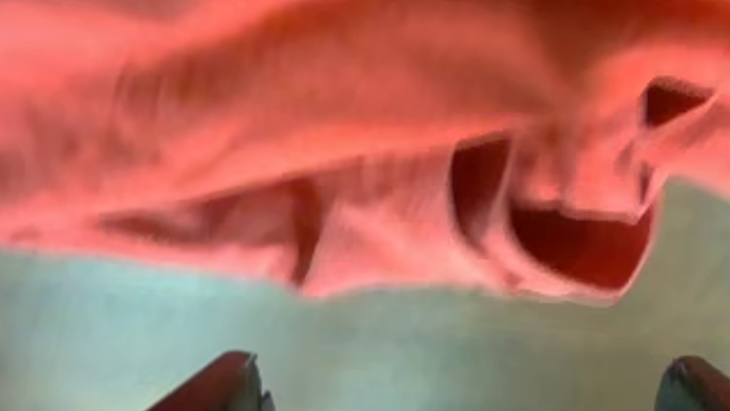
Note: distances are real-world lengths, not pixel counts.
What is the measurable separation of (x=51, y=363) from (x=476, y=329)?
178 mm

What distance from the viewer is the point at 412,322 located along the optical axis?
0.208 m

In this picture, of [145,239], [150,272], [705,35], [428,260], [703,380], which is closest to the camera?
[703,380]

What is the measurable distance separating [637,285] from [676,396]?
0.087 m

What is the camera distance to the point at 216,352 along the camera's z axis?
0.253m

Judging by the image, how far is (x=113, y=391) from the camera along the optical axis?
0.972ft

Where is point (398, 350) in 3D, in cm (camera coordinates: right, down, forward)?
(1.0, 4.1, 21.8)

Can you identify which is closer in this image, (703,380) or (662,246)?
(703,380)

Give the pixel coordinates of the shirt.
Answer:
[418,8]

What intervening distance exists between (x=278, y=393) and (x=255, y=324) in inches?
1.29

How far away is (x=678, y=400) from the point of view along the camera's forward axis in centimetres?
8.6

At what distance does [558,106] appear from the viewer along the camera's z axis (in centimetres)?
11.7

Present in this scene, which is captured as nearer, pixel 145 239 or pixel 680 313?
pixel 680 313

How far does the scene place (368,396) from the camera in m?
0.239

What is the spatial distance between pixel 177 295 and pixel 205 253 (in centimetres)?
5.6

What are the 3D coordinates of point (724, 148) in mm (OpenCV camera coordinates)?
(62, -10, 121)

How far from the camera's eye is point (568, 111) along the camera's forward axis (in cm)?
11.8

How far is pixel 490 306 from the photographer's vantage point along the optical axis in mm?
193
